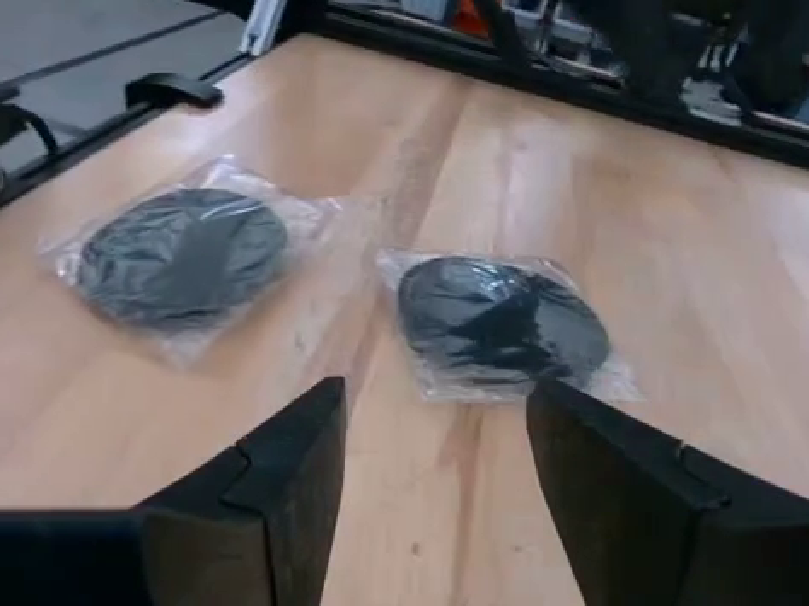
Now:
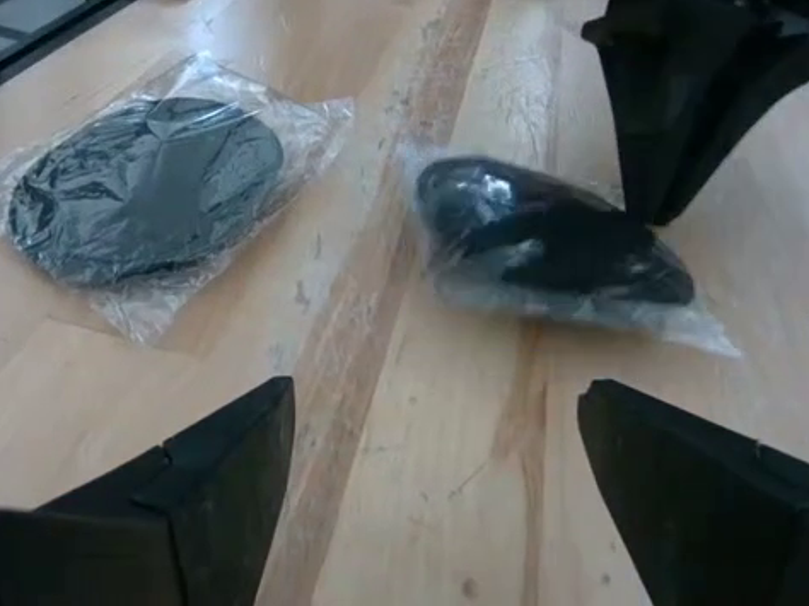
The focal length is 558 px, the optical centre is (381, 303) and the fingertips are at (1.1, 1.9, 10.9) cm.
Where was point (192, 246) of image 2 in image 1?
[218, 299]
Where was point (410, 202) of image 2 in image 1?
[386, 279]
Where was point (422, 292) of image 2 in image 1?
[391, 344]
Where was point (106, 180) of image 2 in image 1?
[154, 247]
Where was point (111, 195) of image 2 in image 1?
[158, 258]
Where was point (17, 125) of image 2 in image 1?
[79, 202]
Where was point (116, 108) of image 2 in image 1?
[160, 194]
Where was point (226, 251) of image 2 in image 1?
[244, 305]
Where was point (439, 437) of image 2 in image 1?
[399, 447]
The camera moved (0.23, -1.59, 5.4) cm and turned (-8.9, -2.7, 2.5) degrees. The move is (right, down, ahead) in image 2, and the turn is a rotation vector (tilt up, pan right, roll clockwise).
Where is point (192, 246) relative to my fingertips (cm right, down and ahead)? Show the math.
In image 1: (218, 299)
Lens distortion: small
With the camera's turn undone = (218, 299) rotated by (8.9, 2.7, -2.5) degrees = (242, 219)
Disparity in x = 242 - 192 = 50 px
Pixels from centre = 242 - 381 = -139 px
Depth = (focal length × move right - pixels from centre × move ahead) / disparity = (558 × 0.23 - (-139) × 5.4) / 50 = (128.34 - (-750.6)) / 50 = 878.94 / 50 = 17.6 cm
Right of the camera = (x - centre x) × depth / focal length = (192 - 381) × 17.6 / 558 = -6.0 cm
Down from the camera = (y - centre y) × depth / focal length = (246 - 303) × 17.6 / 558 = -1.8 cm
From the fingertips = (right, down, depth) - fingertips = (-6.0, -1.8, 17.6) - (1.1, 1.9, 10.9) = (-7.1, -3.7, 6.7) cm
If I closed now, would that point be between the fingertips? no
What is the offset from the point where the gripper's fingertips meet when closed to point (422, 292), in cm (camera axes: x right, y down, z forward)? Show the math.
In image 1: (391, 344)
Lens distortion: small
With the camera's turn undone = (391, 344) rotated by (8.9, 2.7, -2.5) degrees = (417, 256)
Disparity in y = 256 - 292 = -36 px
Pixels from centre = 256 - 303 = -47 px
Depth = (focal length × move down - pixels from centre × move ahead) / disparity = (558 × (-1.59) - (-47) × 5.4) / (-36) = (-887.22 - (-253.8)) / (-36) = -633.42 / (-36) = 17.6 cm
Right of the camera = (x - centre x) × depth / focal length = (422 - 381) × 17.6 / 558 = 1.3 cm
Down from the camera = (y - centre y) × depth / focal length = (292 - 303) × 17.6 / 558 = -0.3 cm
From the fingertips = (right, down, depth) - fingertips = (1.3, -0.3, 17.6) - (1.1, 1.9, 10.9) = (0.2, -2.2, 6.7) cm
If I closed now, would that point be between the fingertips? no
